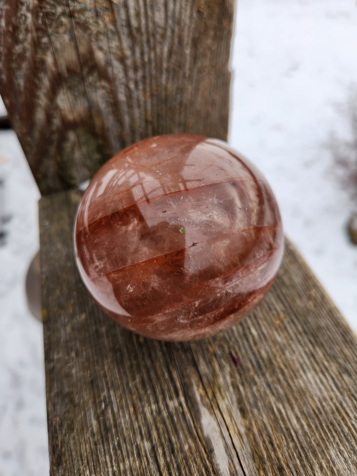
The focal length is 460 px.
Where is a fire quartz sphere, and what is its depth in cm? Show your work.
Position in the image: (178, 237)
Opposite edges: (78, 268), (277, 207)
Size in pixels = √((277 - 78)² + (268 - 207)²) = 208 px
Real size ≈ 7.4 cm
Depth = focal length × real size / size in pixels = 460 × 7.4 / 208 = 16.4 cm
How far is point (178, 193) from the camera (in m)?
0.158
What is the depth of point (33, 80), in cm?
21.4
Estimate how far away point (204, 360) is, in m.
0.200
